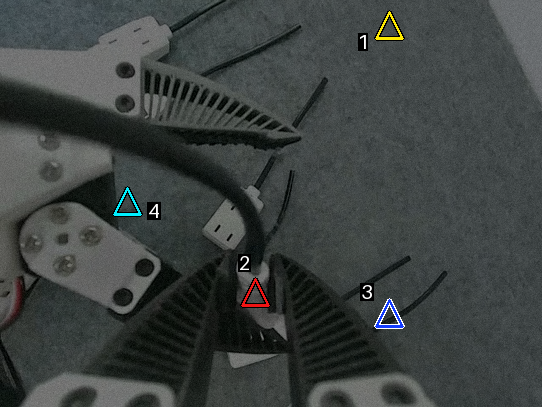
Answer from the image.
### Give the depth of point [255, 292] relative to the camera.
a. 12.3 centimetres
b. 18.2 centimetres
a.

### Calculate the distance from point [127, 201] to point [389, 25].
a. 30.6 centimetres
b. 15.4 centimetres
a.

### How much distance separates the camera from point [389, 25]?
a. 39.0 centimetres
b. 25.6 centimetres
a.

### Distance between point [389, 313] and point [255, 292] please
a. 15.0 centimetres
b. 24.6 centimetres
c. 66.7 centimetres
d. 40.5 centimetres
b.

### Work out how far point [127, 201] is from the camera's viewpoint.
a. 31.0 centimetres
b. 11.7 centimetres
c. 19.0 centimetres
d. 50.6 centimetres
a.

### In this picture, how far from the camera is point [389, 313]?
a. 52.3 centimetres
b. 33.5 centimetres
b.

